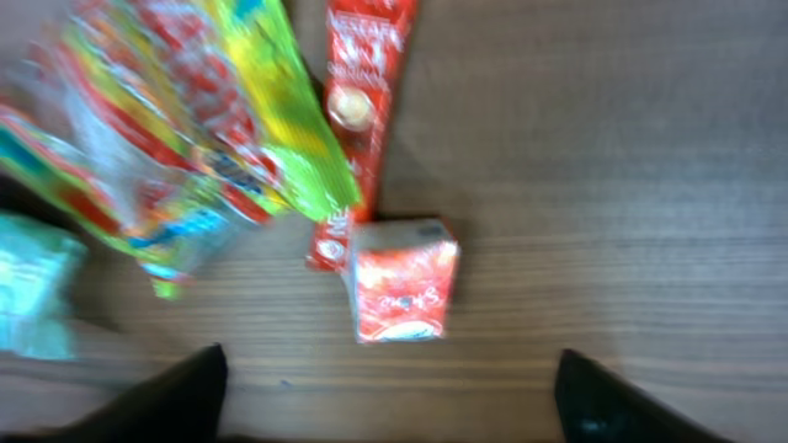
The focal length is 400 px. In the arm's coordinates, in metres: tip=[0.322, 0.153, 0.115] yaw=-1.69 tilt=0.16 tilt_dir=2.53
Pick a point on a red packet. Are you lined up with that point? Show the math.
Red packet: at (406, 251)
Going straight down, the gripper lands at: (411, 154)
Error right in the image ~ 0.000 m
Error up in the image ~ -0.037 m
Image right, in the arm's axes = (cos(yaw), sin(yaw)) = (cos(-1.69), sin(-1.69)) = (-0.119, -0.993)
Image up, in the arm's axes = (-sin(yaw), cos(yaw)) = (0.993, -0.119)
Move = error right * image right + error up * image up = 0.000 * (-0.119, -0.993) + (-0.037) * (0.993, -0.119) = (-0.037, 0.004) m
Goal = tip + move = (0.322, 0.153) + (-0.037, 0.004) = (0.285, 0.157) m
Distance to move = sqrt((-0.037)**2 + 0.004**2) = 0.037 m
Lined up (within 0.02 m)? 0.037 >= 0.02, so no
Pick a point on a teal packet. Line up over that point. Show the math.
Teal packet: at (42, 252)
Going straight down, the gripper lands at: (411, 154)
Error right in the image ~ -0.205 m
Error up in the image ~ -0.057 m
Image right, in the arm's axes = (cos(yaw), sin(yaw)) = (cos(-1.69), sin(-1.69)) = (-0.119, -0.993)
Image up, in the arm's axes = (-sin(yaw), cos(yaw)) = (0.993, -0.119)
Move = error right * image right + error up * image up = -0.205 * (-0.119, -0.993) + (-0.057) * (0.993, -0.119) = (-0.032, 0.210) m
Goal = tip + move = (0.322, 0.153) + (-0.032, 0.210) = (0.290, 0.363) m
Distance to move = sqrt((-0.032)**2 + 0.210**2) = 0.212 m
Lined up already (within 0.02 m)? 0.212 >= 0.02, so no
